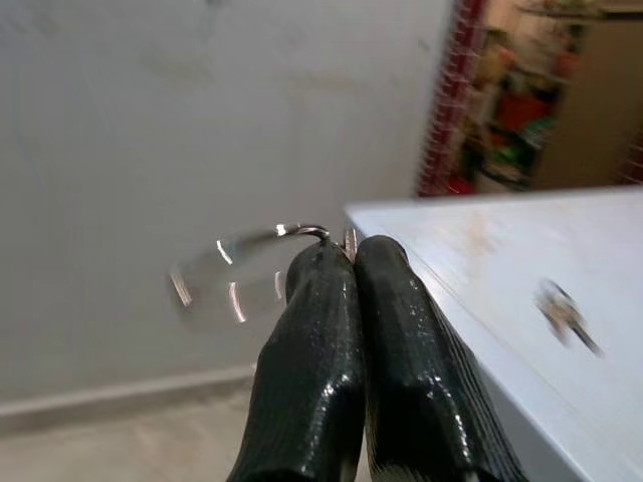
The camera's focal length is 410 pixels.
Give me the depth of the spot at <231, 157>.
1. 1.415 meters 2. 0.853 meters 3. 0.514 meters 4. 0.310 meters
2
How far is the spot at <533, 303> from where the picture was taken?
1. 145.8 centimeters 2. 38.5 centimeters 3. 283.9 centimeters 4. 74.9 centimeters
2
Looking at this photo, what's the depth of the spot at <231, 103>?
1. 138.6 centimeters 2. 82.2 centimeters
2
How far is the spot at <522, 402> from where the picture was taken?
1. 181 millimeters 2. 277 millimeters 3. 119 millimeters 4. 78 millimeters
2
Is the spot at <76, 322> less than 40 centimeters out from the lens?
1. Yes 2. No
2
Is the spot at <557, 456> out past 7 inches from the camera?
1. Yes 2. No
1
